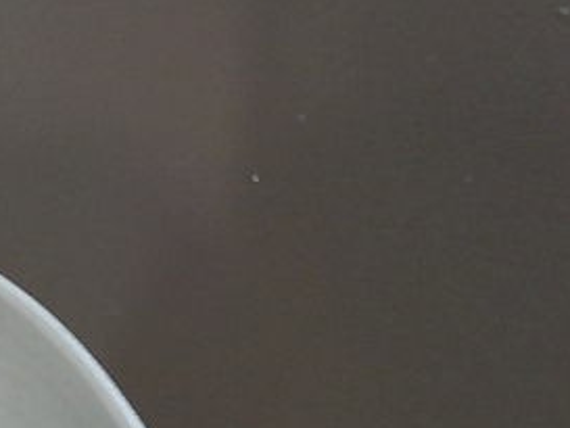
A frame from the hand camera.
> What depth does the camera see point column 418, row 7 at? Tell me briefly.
It's 25.3 cm away.
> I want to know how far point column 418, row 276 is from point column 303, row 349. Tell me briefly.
Around 3.4 cm.
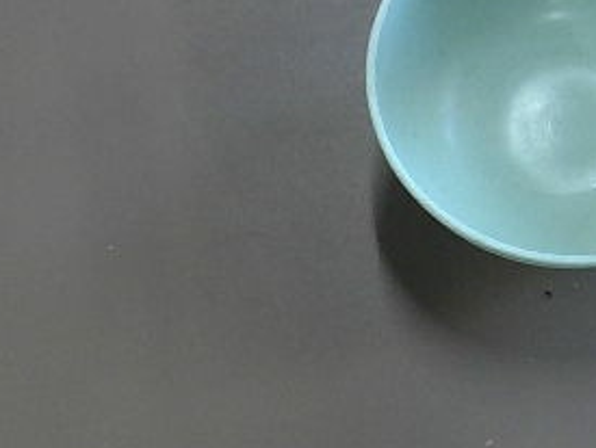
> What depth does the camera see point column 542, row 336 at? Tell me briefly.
It's 36.6 cm away.
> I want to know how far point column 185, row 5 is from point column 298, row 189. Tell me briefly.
Around 9.5 cm.
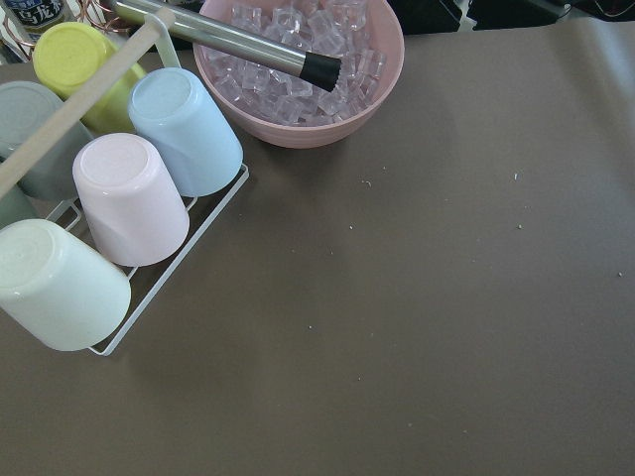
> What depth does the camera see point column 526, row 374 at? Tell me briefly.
It's 44.2 cm away.
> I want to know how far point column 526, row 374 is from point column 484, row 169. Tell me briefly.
Around 22.0 cm.
